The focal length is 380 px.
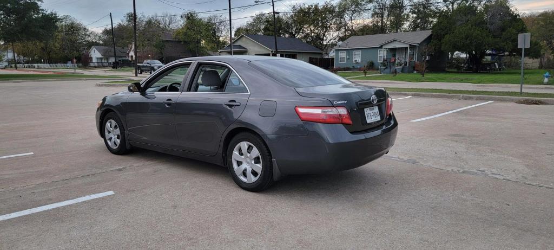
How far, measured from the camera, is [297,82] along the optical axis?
14.2ft

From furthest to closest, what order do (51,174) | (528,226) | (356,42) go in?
(356,42) > (51,174) > (528,226)

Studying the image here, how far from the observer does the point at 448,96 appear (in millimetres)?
14680

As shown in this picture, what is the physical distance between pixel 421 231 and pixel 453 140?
4295 millimetres

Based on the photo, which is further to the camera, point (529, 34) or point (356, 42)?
point (356, 42)

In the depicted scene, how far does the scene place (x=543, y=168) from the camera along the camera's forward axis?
5.21 metres

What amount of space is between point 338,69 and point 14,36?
105 feet

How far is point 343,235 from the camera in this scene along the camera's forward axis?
3232 millimetres

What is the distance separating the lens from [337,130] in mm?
3768

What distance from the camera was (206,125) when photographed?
4.58m

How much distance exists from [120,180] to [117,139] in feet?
4.57

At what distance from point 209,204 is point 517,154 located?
4841 mm

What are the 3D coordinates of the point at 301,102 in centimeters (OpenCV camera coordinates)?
(25, -23, 387)

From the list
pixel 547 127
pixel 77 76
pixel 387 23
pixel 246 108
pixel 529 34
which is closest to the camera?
pixel 246 108

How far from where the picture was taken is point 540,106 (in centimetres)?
1218

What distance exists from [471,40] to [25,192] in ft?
131

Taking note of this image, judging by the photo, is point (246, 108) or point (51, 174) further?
point (51, 174)

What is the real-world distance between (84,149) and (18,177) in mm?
1505

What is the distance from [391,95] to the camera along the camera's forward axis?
1638 centimetres

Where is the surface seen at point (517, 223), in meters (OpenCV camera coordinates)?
(2.17, 0.89, 3.45)

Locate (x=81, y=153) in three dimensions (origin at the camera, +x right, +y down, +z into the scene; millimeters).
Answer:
(-3129, 460, 6125)

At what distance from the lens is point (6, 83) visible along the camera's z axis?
26.2m
